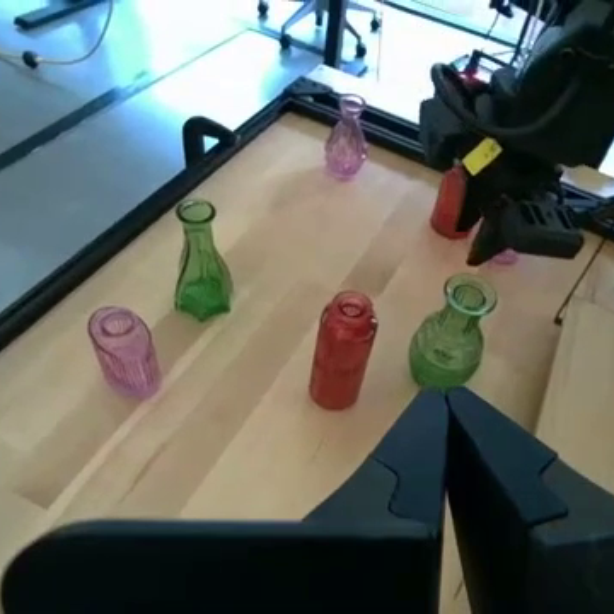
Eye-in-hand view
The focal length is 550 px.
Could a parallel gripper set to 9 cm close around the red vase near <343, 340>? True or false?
True.
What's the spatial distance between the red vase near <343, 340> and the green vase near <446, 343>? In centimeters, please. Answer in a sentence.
distance from the red vase near <343, 340> to the green vase near <446, 343> is roughly 11.2 cm
